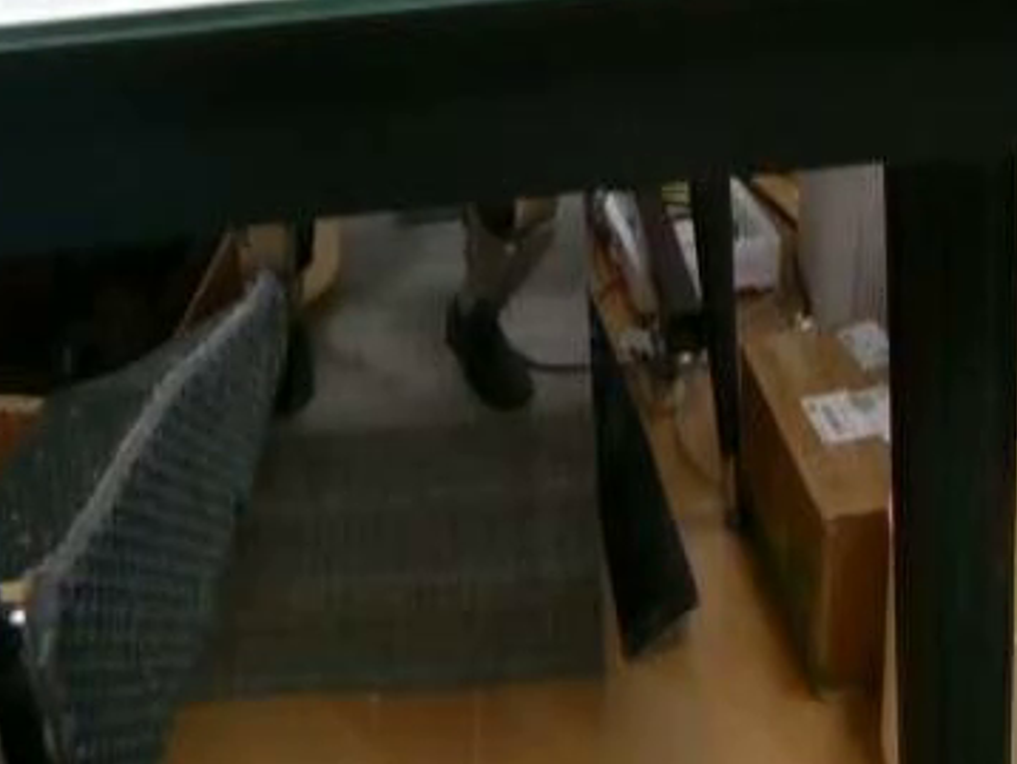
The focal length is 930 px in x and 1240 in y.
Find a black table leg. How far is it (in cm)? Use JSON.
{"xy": [950, 214], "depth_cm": 30.8}
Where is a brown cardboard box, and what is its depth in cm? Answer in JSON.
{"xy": [816, 492], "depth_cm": 101.7}
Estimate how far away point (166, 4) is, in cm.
21.3
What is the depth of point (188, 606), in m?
0.096
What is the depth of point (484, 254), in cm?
123.3
